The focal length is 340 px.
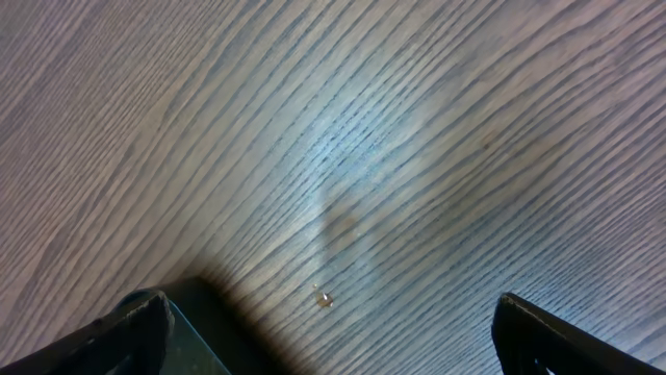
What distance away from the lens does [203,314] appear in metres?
0.195

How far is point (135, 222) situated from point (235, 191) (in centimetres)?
8.1

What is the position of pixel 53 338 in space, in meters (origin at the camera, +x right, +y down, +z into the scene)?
(-0.216, 0.118, 0.261)

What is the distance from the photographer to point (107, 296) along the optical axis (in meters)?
0.246

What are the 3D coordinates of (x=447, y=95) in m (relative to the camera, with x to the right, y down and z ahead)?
(0.065, -0.050, 0.184)

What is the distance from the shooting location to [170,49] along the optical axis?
0.220 metres

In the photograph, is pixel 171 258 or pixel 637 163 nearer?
pixel 637 163

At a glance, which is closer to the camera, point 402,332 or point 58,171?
point 402,332

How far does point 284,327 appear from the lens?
217mm

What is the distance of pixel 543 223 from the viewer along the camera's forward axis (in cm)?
17.8

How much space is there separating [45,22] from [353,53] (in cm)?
22.6

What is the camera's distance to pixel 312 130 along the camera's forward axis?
7.98 inches

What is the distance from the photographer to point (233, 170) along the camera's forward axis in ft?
0.709

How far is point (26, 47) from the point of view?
0.245 metres

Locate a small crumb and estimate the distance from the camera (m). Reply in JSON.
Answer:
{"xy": [325, 298], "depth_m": 0.209}

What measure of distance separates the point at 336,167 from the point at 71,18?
8.55 inches

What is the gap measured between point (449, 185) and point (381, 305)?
0.266 feet
